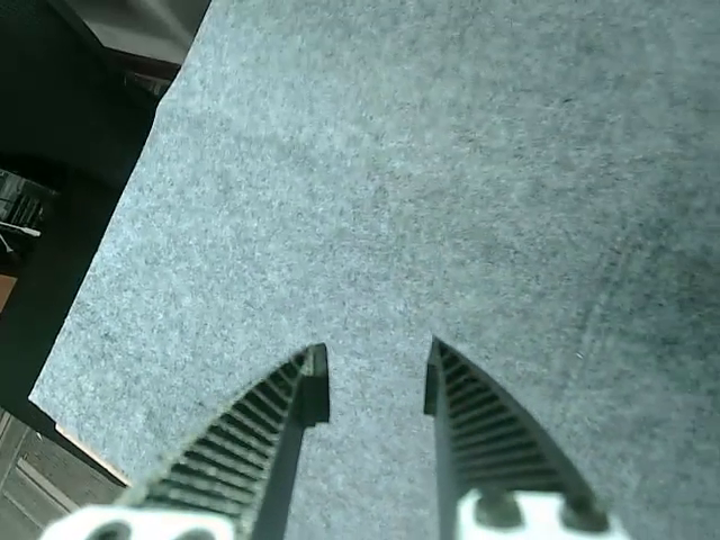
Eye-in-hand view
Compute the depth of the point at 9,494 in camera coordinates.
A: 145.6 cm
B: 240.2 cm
A
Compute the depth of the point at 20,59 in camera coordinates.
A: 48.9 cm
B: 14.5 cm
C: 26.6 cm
A
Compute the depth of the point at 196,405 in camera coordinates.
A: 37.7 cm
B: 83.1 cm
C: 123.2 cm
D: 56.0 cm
A
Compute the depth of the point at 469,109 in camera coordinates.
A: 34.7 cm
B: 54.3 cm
A
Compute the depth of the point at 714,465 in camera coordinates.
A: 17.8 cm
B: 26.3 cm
B
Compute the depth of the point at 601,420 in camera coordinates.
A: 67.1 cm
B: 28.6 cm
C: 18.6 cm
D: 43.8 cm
B
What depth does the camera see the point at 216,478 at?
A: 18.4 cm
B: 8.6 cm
B
